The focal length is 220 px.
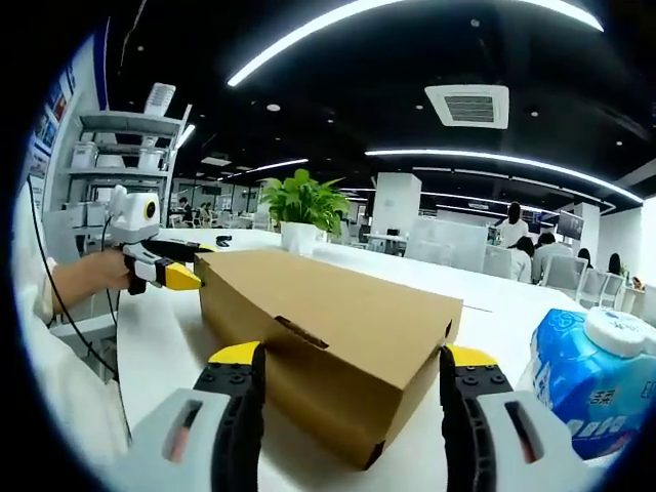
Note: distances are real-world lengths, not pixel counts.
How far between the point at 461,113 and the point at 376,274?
2.58 meters

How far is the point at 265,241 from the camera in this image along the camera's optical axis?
1122mm

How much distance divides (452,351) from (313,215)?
2.417ft

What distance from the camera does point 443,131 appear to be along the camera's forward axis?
2855 mm

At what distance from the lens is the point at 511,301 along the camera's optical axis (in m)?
0.48

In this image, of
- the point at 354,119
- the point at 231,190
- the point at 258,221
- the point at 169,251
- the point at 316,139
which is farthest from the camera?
the point at 231,190

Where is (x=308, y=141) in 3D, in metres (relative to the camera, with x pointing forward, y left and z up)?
(4.110, 0.799, 2.282)

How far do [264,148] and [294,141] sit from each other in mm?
875

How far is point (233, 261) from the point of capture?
220 millimetres

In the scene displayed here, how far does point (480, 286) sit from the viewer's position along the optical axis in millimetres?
658

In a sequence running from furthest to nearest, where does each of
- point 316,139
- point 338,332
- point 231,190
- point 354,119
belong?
point 231,190 > point 316,139 > point 354,119 > point 338,332

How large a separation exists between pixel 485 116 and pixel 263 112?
3351 millimetres

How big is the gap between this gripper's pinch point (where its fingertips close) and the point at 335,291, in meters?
0.05

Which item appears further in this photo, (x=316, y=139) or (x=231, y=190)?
(x=231, y=190)

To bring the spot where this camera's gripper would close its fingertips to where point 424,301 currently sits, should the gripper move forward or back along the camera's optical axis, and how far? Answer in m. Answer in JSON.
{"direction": "forward", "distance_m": 0.032}

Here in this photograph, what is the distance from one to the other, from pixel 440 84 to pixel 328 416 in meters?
2.64

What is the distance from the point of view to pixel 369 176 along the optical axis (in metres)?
5.37

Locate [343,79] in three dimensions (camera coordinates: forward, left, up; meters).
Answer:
(2.055, 0.025, 2.109)

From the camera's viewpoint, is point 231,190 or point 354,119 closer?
point 354,119

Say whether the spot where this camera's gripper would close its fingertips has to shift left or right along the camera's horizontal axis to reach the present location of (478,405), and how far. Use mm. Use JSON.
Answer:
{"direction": "right", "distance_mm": 33}

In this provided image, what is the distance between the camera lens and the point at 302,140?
407.1 cm

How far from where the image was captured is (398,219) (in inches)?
218.45

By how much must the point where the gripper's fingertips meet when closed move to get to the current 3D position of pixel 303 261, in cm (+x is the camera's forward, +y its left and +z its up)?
(12.4, 6.1, 4.1)

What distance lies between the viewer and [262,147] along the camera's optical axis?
14.402 feet

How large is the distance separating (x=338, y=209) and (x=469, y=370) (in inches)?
31.87

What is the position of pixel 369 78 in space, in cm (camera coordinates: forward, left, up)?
(198.2, -28.5, 206.7)

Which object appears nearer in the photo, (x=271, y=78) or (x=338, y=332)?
(x=338, y=332)
